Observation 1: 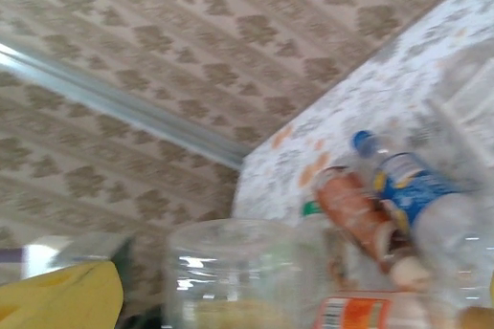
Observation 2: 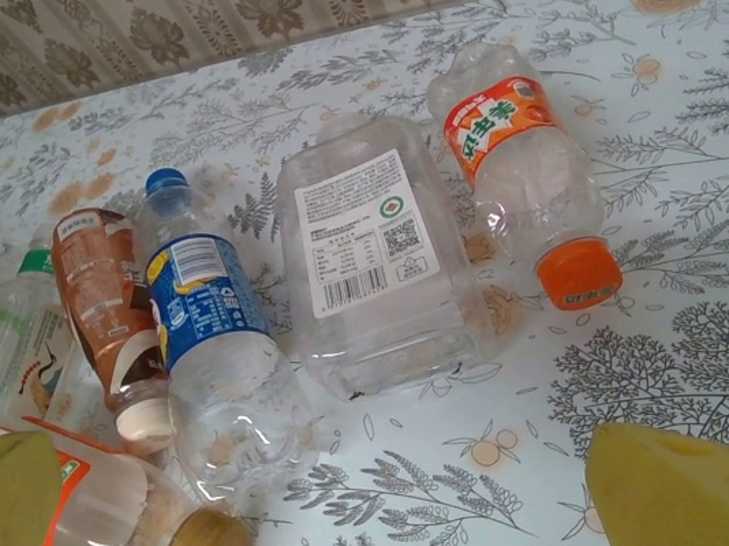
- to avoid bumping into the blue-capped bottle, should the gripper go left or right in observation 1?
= left
